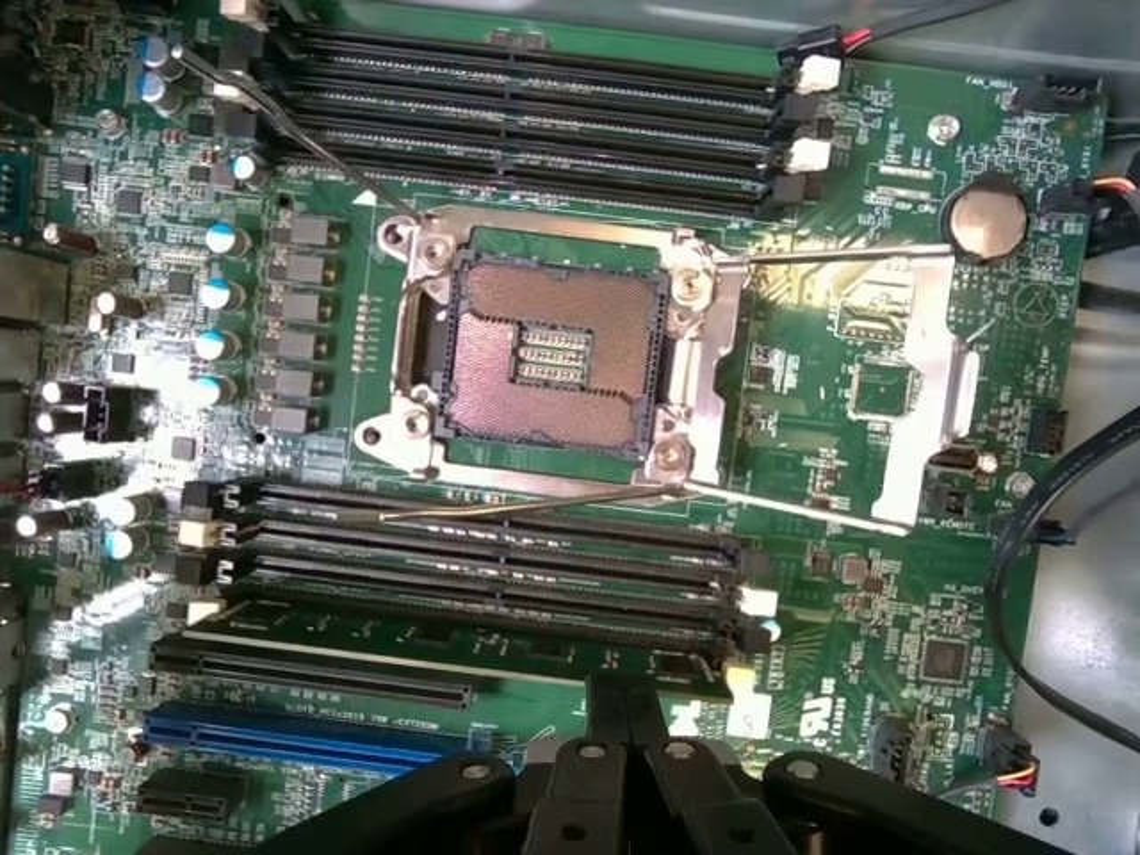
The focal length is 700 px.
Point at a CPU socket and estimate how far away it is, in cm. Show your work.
Position in the image: (521, 351)
Edge pixels: (535, 492), (566, 218)
Span in pixels = √((566 − 535)² + (492 − 218)²) = 276 px
Actual span ≈ 7.6 cm
Distance from the camera = focal length × actual span / span in pixels = 700 × 7.6 / 276 = 19.3 cm
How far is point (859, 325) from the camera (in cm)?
19.4
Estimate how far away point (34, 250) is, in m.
0.192
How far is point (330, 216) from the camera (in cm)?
19.4
